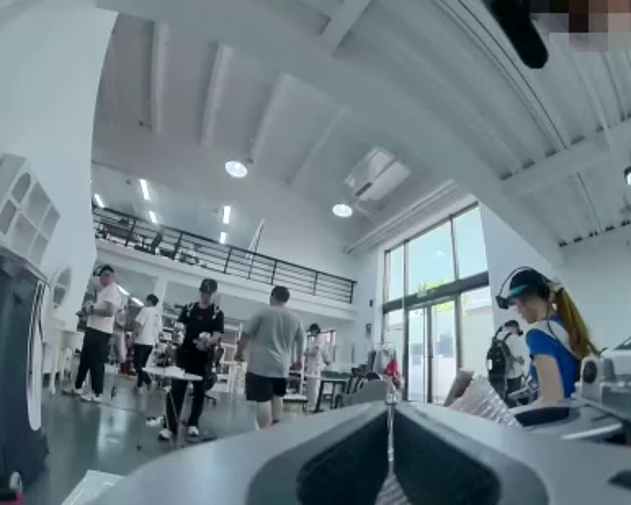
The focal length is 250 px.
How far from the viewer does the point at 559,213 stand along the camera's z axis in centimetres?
185.7

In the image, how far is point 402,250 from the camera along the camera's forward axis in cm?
613.8

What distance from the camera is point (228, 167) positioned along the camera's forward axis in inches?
213.63

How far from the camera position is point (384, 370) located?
480.1 centimetres

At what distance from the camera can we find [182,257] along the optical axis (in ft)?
19.799

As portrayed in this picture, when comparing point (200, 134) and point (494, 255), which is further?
point (200, 134)

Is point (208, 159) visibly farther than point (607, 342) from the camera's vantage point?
Yes

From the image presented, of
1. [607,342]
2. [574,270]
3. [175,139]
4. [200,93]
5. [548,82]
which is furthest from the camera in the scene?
[175,139]

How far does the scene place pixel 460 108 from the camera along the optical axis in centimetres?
140.6

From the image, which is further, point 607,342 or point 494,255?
point 494,255

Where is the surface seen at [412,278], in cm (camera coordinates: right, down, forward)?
(228.5, 60.6, 553.4)

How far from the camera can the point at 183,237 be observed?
20.491ft

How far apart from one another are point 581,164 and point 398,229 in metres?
4.809

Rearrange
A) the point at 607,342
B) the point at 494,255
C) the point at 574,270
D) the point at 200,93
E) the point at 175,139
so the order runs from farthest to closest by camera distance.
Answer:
the point at 175,139
the point at 200,93
the point at 494,255
the point at 574,270
the point at 607,342

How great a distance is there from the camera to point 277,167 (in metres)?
6.698

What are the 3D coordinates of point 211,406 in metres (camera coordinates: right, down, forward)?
(-1.773, 2.340, 3.550)

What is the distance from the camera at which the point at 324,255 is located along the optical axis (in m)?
7.404

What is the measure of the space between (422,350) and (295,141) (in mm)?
5573

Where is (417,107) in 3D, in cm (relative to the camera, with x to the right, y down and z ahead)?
(61.6, -99.1, 144.4)

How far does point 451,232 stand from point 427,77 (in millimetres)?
4119

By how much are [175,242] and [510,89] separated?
6852 millimetres

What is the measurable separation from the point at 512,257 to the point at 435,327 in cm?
221.5

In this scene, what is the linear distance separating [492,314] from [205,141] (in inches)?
294.11
